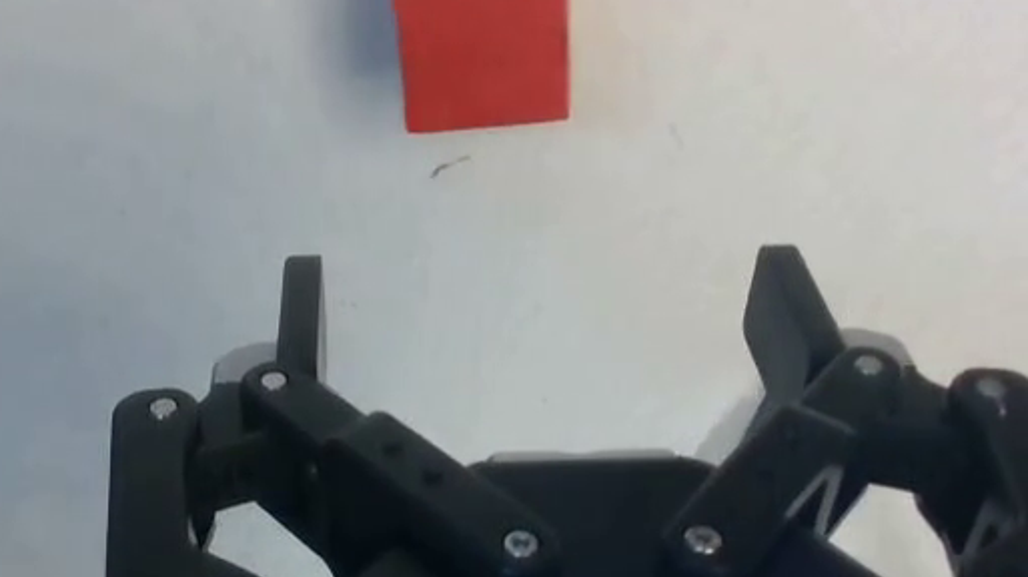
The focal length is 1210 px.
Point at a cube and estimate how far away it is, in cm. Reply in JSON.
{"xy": [481, 37], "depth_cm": 34.7}
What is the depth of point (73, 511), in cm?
54.7
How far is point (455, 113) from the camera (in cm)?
36.4
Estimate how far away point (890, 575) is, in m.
0.552
